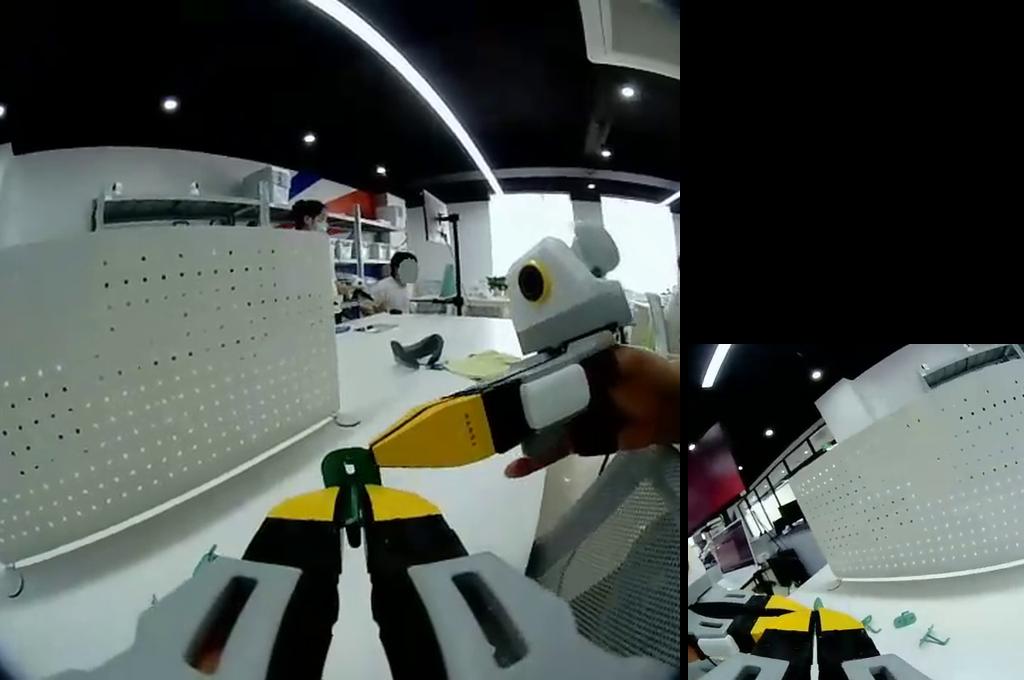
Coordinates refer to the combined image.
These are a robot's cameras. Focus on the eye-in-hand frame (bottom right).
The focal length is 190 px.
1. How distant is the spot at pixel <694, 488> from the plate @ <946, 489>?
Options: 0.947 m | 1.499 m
0.947 m
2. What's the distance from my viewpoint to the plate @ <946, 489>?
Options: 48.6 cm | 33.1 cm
33.1 cm
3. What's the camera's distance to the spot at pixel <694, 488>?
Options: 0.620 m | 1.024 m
0.620 m
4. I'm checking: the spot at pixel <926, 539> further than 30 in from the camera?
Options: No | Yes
No
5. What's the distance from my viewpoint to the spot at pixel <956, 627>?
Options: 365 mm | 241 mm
241 mm
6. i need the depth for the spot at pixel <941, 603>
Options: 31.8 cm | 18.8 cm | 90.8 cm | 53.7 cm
31.8 cm
